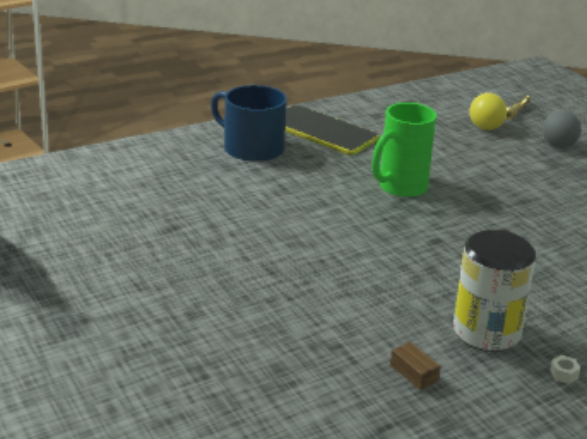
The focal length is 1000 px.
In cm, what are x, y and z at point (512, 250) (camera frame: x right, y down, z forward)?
(22.5, 3.2, 102.3)

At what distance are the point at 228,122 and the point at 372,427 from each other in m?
0.572

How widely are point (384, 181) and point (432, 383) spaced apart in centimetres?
37.5

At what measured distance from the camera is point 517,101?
5.311 ft

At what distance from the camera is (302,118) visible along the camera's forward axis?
59.36 inches

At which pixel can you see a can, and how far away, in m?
(493,289), 1.013 m

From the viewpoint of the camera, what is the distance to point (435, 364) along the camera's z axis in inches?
39.46

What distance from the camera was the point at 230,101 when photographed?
1.418 meters

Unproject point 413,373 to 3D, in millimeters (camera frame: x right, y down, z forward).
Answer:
(119, 152, 1001)

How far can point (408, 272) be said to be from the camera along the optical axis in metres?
1.179

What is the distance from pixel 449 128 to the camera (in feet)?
4.981

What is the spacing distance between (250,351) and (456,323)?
220 mm

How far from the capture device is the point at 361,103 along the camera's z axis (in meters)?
1.586

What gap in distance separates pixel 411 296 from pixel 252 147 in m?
0.367

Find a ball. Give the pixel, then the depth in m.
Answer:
(488, 111), 1.483 m

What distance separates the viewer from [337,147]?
1.434 metres
